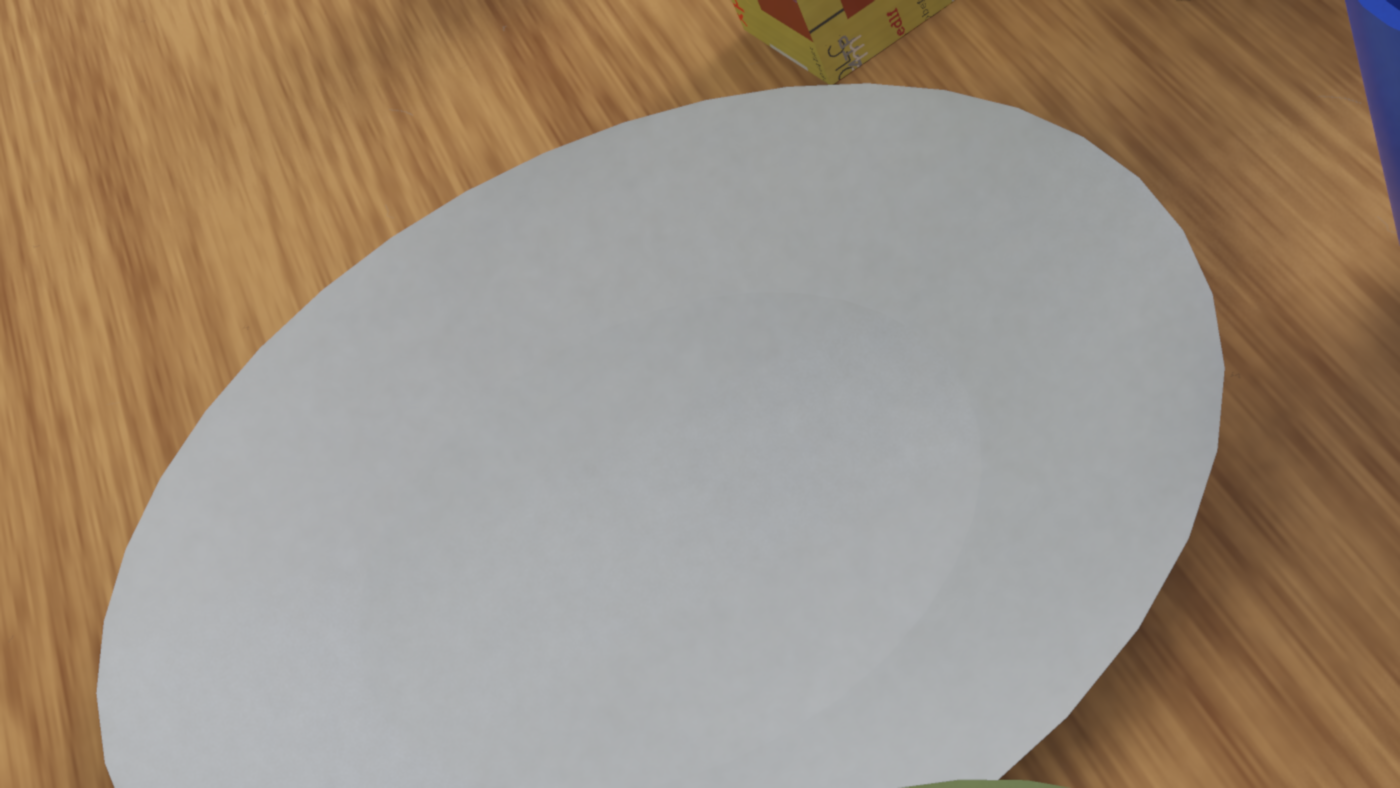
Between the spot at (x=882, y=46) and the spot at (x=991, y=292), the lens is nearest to the spot at (x=991, y=292).
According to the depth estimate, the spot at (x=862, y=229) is 18.3 inches from the camera.
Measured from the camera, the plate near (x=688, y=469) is 17.4 inches away.
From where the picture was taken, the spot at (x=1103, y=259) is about 16.7 inches away.
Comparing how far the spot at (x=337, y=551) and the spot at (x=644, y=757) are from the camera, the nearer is the spot at (x=644, y=757).
